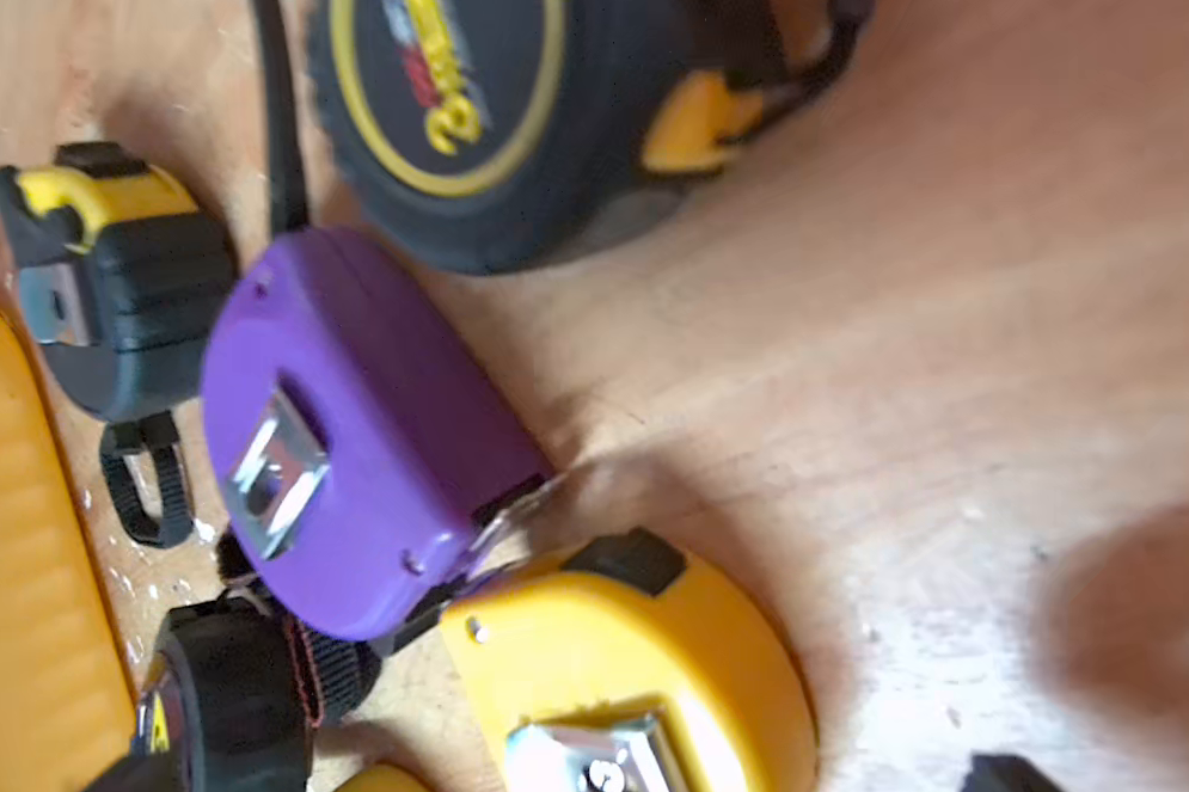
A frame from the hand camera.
Can the hand, opened 0.1m, get around the purple tape measure @ (x=356, y=433)? Answer: Yes.
Tell me how far into the scene the purple tape measure @ (x=356, y=433) sits, measured from the camera. Answer in m. Answer: The range from the camera to the purple tape measure @ (x=356, y=433) is 0.143m.
How far back from the lens is the black-and-yellow tape measure @ (x=479, y=20) (m)? Answer: Seen from the camera, the black-and-yellow tape measure @ (x=479, y=20) lies at a depth of 0.097m.
